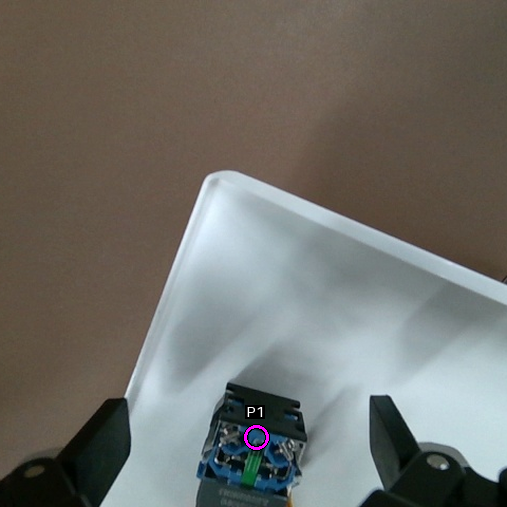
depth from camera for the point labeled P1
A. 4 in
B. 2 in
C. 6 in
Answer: C
